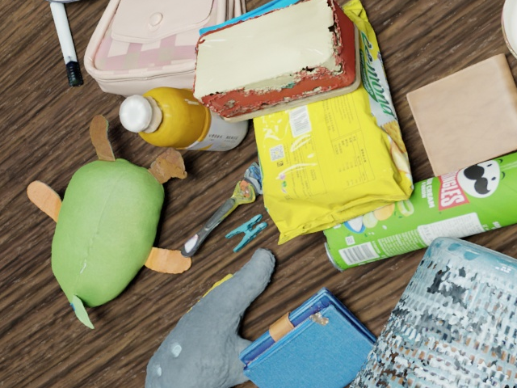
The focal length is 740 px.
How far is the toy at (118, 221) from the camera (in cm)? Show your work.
Edges: (92, 119), (186, 270)
Real size across the line of sight ≈ 22.0 cm
Size in the image = √((186 − 92)² + (270 − 119)²) = 178 px
Depth = focal length × real size / size in the image = 740 × 22.0 / 178 = 91.5 cm
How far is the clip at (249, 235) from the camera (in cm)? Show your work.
Edges: (227, 238), (262, 215)
Real size across the line of sight ≈ 5.0 cm
Size in the image = √((262 − 227)² + (238 − 215)²) = 42 px
Depth = focal length × real size / size in the image = 740 × 5.0 / 42 = 88.1 cm
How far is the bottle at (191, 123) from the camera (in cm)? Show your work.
Edges: (119, 111), (247, 127)
Real size across the line of sight ≈ 14.4 cm
Size in the image = √((247 − 119)² + (127 − 111)²) = 129 px
Depth = focal length × real size / size in the image = 740 × 14.4 / 129 = 82.6 cm
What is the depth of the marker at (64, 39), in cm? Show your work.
Edges: (56, 2), (77, 86)
Real size across the line of sight ≈ 11.8 cm
Size in the image = √((77 − 56)² + (86 − 2)²) = 87 px
Depth = focal length × real size / size in the image = 740 × 11.8 / 87 = 100.4 cm
